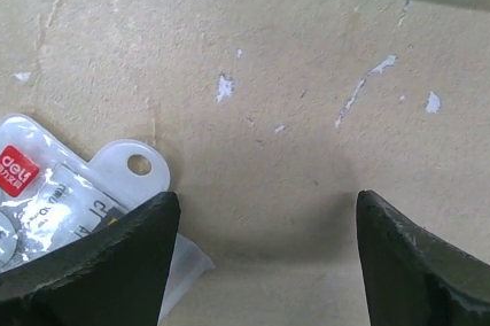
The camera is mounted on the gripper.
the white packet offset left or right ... Left by 77 mm
